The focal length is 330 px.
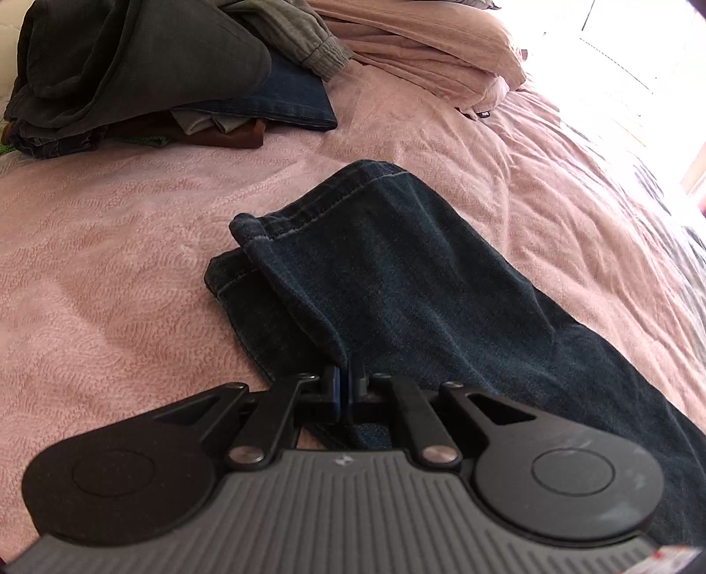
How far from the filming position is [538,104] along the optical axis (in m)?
0.650

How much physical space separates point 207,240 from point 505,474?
7.73 inches

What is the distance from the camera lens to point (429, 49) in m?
0.458

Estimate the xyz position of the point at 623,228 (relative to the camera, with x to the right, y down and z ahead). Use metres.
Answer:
(0.400, -0.076, 0.346)

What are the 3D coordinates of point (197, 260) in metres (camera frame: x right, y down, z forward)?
(-0.089, -0.013, 0.185)

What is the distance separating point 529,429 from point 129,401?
163 mm

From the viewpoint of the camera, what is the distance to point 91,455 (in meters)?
0.048

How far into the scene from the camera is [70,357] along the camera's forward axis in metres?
0.129

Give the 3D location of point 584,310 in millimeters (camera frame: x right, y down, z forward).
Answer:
(225, 27, 251)

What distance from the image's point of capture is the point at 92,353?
137 mm

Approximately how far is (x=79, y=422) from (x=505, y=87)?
73.0cm

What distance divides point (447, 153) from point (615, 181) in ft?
1.611

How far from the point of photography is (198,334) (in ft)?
0.527

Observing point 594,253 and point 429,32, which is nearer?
point 594,253

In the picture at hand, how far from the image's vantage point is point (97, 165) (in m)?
0.231

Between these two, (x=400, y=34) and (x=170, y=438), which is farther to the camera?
(x=400, y=34)

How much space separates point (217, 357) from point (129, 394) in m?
0.052

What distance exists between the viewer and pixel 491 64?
0.417 m

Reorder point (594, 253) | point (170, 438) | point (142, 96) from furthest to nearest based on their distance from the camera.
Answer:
1. point (594, 253)
2. point (142, 96)
3. point (170, 438)

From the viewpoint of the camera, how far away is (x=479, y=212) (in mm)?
307

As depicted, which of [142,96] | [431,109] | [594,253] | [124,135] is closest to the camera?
[142,96]

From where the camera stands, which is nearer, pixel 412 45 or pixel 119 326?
pixel 119 326

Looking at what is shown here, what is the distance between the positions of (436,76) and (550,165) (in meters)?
0.243
